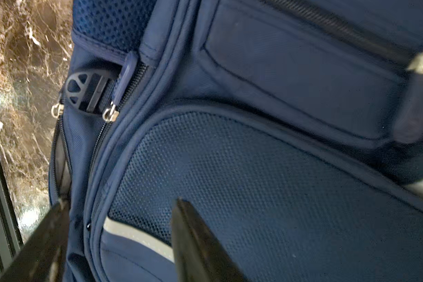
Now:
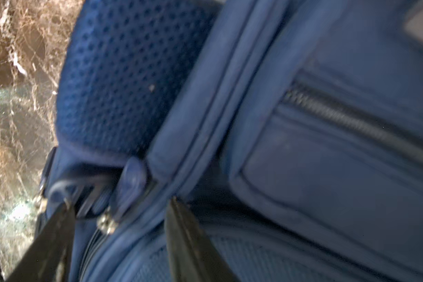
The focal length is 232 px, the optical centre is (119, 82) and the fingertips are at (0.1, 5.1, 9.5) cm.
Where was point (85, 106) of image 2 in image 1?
[93, 1]
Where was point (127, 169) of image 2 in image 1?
[125, 61]
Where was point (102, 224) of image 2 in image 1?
[106, 116]
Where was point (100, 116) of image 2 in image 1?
[104, 11]
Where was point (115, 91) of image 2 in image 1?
out of view
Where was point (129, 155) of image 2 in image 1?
[127, 51]
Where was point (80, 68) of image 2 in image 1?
out of view
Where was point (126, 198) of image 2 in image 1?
[124, 81]
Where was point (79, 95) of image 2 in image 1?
out of view
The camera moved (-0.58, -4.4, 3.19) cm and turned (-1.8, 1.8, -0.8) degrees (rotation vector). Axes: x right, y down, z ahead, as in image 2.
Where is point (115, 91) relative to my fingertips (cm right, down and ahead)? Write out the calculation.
Match in image 1: out of view, so can't triangulate
Depth ≈ 8.1 cm
Right of the camera = (x − centre x) × depth / focal length = (115 − 119) × 8.1 / 232 = -0.1 cm
Down from the camera = (y − centre y) × depth / focal length = (91 − 82) × 8.1 / 232 = 0.3 cm
From the fingertips = (right, down, depth) − fingertips = (-0.1, 0.3, 8.1) − (0.1, 5.1, 9.5) = (-0.2, -4.8, -1.4) cm
Between the fingers? no
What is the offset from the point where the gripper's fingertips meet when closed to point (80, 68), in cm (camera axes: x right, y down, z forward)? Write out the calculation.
Match in image 1: out of view, so can't triangulate
Depth ≈ 7.5 cm
Right of the camera = (x − centre x) × depth / focal length = (80 − 119) × 7.5 / 232 = -1.3 cm
Down from the camera = (y − centre y) × depth / focal length = (68 − 82) × 7.5 / 232 = -0.5 cm
From the fingertips = (right, down, depth) − fingertips = (-1.3, -0.5, 7.5) − (0.1, 5.1, 9.5) = (-1.4, -5.6, -2.0) cm
Between the fingers? no
